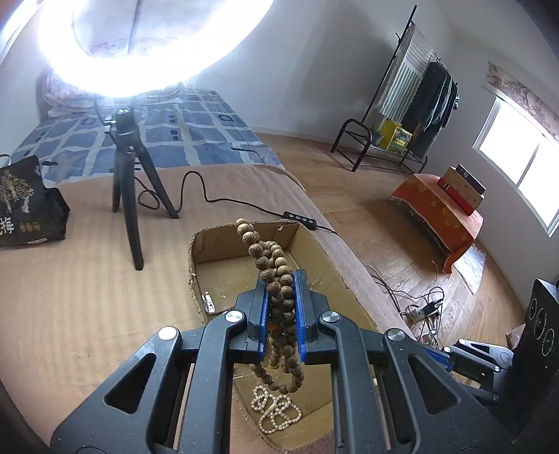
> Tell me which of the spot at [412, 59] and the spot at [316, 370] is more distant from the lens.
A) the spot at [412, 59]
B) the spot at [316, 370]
A
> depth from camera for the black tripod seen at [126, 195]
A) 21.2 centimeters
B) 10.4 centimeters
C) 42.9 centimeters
A
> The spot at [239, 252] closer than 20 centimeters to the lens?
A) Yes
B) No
B
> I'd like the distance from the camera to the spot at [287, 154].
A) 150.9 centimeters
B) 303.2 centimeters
A
